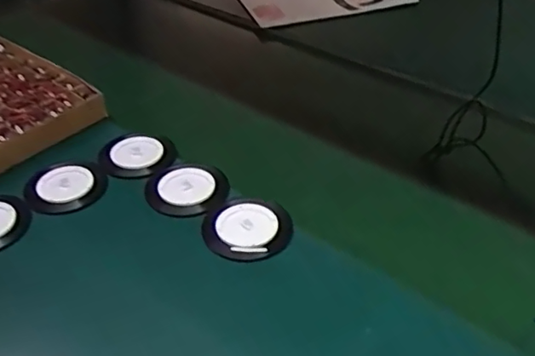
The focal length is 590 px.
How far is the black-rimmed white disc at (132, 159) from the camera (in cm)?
79.0
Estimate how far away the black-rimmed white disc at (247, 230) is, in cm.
67.4
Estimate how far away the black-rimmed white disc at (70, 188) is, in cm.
74.6
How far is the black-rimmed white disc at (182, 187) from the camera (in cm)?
73.5
